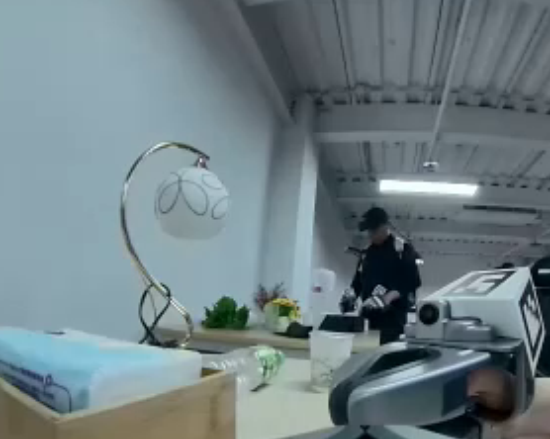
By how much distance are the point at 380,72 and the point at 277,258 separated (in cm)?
228.2

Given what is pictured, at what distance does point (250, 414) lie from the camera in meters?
0.402

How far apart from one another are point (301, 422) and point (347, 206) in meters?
5.159

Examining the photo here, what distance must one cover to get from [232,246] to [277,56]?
6.391 ft

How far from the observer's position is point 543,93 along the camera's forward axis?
239.9cm

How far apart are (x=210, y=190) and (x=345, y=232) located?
4.962 meters

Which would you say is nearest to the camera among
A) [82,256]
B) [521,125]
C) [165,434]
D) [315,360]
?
[165,434]

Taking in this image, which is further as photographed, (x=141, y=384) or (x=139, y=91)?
(x=139, y=91)

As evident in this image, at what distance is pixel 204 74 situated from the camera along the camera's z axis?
2.346m

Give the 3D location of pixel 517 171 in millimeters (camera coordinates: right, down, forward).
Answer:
(3481, -907, 3559)

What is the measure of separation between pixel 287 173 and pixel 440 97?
77.18 inches

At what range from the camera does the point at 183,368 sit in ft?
0.641

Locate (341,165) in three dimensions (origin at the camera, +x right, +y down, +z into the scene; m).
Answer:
(1.031, -0.896, 4.788)

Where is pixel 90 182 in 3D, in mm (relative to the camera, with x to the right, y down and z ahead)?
(-946, -212, 1526)

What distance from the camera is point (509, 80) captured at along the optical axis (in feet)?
8.112

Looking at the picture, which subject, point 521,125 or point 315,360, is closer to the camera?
point 315,360

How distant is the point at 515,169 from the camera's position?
355.7 cm

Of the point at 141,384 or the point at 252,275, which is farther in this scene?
the point at 252,275

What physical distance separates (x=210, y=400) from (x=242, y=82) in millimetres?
2984

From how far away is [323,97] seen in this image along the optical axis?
12.056 feet

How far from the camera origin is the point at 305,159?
3.387 meters

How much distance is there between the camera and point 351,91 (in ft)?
11.338

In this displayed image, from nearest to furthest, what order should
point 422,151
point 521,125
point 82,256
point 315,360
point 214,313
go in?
point 315,360 < point 82,256 < point 214,313 < point 521,125 < point 422,151
